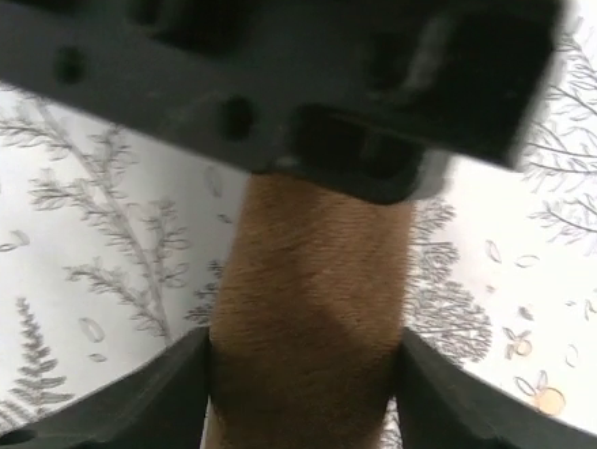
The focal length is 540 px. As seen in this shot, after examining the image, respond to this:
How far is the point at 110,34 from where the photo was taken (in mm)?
51

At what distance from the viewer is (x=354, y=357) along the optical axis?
130mm

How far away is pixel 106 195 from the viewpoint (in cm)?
15.4

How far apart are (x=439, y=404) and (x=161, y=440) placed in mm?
48

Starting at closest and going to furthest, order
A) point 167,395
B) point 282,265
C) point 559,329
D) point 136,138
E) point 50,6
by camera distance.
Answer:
1. point 50,6
2. point 167,395
3. point 282,265
4. point 136,138
5. point 559,329

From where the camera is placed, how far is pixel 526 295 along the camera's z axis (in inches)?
6.66

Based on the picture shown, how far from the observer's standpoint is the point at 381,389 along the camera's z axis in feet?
0.435

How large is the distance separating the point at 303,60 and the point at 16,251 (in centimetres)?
14.1

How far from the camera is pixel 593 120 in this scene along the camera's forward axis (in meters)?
0.160

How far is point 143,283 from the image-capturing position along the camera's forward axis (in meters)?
0.160

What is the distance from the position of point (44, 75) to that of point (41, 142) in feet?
0.340

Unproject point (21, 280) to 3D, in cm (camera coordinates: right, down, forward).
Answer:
(-8.2, 1.7, 15.7)

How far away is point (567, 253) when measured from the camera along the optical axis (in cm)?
16.7

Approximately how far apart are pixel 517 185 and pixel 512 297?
0.036 m

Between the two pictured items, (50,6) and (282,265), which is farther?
(282,265)

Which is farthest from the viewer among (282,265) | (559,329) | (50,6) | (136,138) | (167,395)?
(559,329)

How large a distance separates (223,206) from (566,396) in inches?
5.23

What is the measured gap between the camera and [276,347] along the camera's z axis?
0.420 feet

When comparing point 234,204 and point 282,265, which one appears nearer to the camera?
point 282,265

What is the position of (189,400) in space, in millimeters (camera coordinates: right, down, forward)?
(-23, 37, 108)

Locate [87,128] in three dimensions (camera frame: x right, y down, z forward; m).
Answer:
(-0.058, -0.026, 0.151)

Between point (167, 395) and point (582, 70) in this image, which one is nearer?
point (167, 395)

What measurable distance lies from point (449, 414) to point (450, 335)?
91 millimetres
